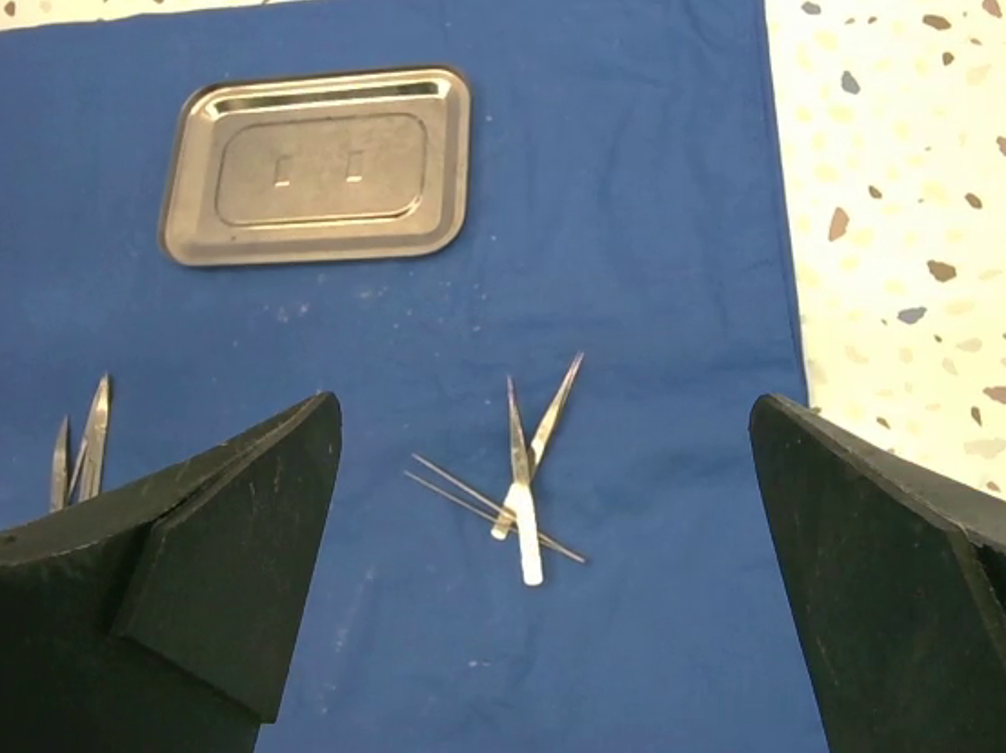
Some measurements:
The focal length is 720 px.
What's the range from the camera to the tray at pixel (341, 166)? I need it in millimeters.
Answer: 557 mm.
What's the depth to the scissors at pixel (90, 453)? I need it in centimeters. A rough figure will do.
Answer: 50 cm.
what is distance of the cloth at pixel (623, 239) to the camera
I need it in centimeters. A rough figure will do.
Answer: 51 cm.
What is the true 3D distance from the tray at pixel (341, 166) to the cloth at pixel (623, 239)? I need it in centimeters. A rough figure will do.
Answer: 23 cm.
